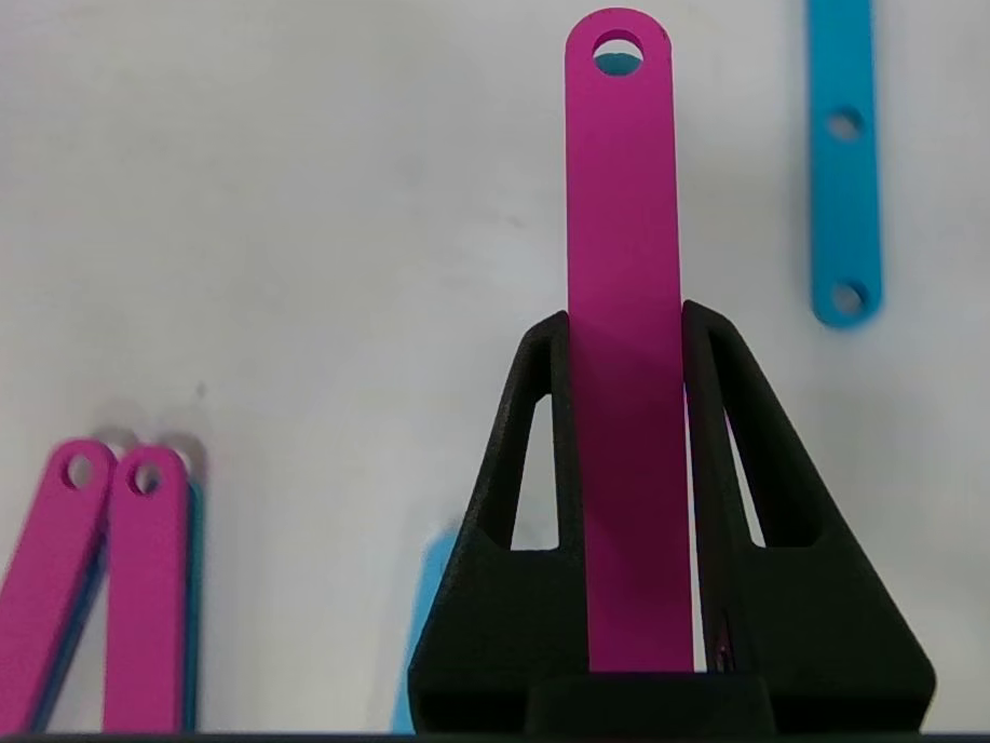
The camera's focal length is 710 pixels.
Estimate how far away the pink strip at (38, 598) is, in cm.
19.2
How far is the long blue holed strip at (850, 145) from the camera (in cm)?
19.4
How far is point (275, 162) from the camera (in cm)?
21.4
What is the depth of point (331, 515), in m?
0.197
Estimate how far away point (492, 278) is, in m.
0.204
